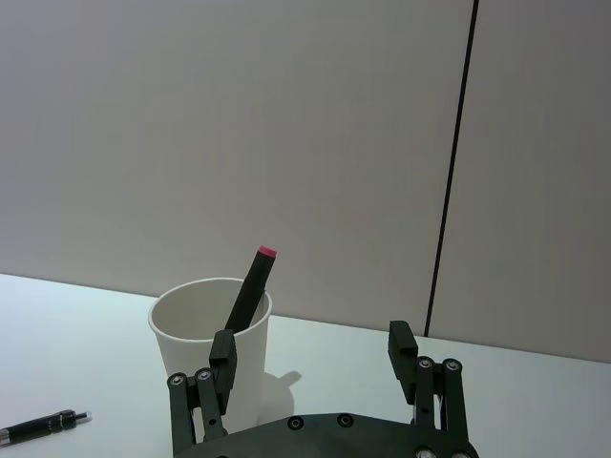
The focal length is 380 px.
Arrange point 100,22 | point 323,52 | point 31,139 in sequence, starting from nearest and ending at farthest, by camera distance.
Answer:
point 323,52
point 100,22
point 31,139

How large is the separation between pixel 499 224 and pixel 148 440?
0.382 metres

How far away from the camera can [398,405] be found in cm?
35.2

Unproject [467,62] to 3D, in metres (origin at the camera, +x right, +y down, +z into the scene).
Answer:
(0.145, -0.148, 0.330)

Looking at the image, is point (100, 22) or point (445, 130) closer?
point (445, 130)

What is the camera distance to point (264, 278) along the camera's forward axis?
29.8 centimetres

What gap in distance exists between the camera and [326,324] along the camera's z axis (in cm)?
46.8

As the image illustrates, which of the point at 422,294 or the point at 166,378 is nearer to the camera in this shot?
the point at 166,378

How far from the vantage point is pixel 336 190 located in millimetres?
404

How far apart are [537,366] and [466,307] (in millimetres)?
92

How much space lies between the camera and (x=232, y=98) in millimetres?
390

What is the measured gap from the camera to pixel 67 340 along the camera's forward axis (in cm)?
42.7

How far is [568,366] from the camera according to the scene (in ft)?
1.300

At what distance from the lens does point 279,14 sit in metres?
0.348

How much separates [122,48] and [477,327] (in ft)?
1.626

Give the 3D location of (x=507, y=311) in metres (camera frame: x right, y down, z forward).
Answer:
(0.224, 0.090, 0.410)

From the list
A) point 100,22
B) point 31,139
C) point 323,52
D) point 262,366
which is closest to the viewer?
point 262,366

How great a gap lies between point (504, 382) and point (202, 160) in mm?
397

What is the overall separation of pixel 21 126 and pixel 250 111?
300 mm

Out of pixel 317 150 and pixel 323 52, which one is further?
pixel 317 150

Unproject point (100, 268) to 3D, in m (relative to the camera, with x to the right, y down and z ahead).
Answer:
(-0.283, 0.055, 0.522)

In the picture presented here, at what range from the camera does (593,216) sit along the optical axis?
13.73 inches

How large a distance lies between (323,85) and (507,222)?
228 mm
